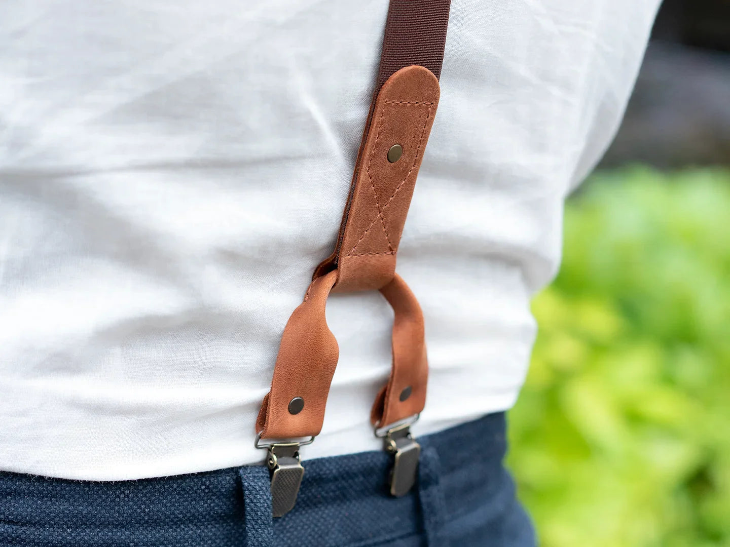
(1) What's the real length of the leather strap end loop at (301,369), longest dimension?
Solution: 73 millimeters
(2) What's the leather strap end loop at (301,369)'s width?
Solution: 24 millimeters
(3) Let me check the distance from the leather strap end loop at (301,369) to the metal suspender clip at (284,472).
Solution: 46 millimeters
